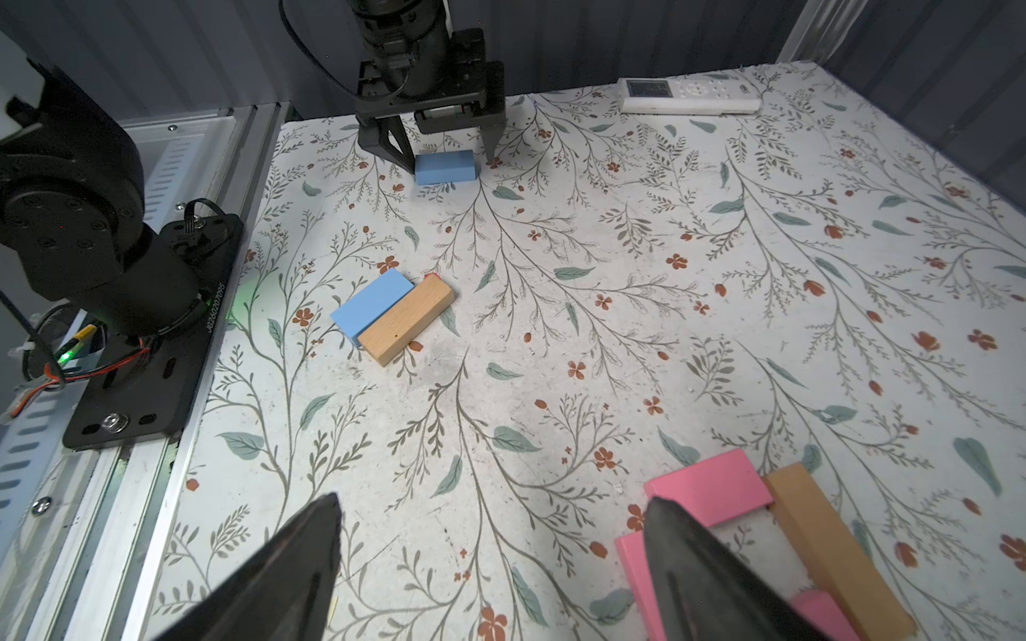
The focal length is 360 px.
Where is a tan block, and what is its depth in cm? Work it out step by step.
Pixel: (821, 543)
Endpoints: (810, 576), (858, 542)
Apparent size = √((858 - 810)² + (576 - 542)²) = 59 px
True size ≈ 3.0 cm
Distance from the camera = focal length · true size / apparent size = 360 · 3.0 / 59 = 18.3 cm
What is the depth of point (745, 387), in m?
0.248
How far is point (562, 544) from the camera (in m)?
0.201
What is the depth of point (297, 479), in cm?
22.3
